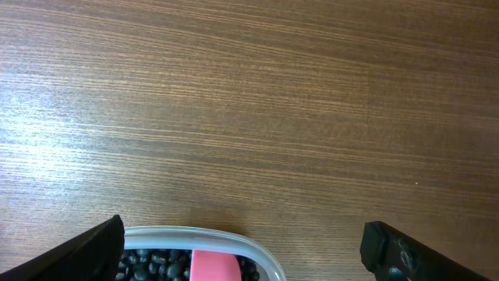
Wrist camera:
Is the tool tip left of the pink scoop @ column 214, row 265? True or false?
false

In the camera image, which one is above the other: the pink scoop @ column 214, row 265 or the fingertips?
the fingertips

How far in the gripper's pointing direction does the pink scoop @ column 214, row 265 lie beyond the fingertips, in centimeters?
5

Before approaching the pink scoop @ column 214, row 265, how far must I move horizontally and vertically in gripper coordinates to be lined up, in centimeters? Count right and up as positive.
-2, -8

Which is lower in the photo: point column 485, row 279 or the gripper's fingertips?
point column 485, row 279

